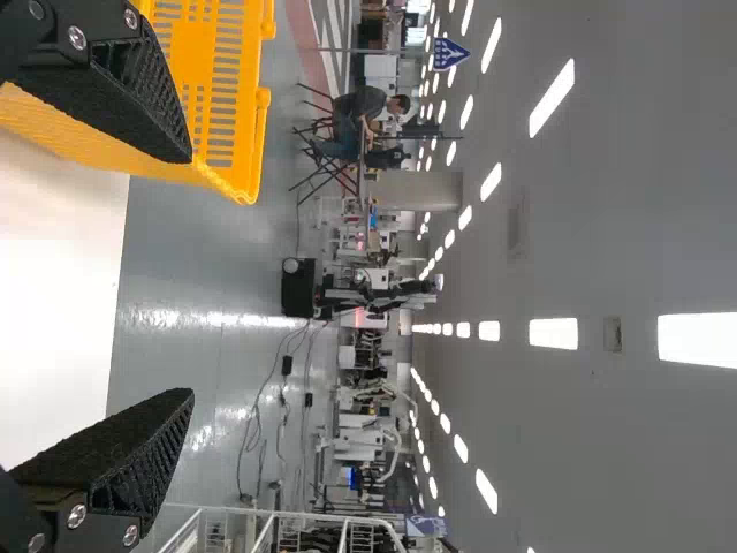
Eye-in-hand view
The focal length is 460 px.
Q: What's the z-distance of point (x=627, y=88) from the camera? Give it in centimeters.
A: It's 326 centimeters away.
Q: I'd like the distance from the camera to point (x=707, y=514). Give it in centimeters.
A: It's about 232 centimeters away.
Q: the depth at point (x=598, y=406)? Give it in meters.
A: Roughly 3.49 meters from the viewpoint.
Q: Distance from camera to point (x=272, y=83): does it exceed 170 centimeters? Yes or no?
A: Yes
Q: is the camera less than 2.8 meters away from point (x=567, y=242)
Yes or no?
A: No
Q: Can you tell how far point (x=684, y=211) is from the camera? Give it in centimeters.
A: About 259 centimeters from the camera.
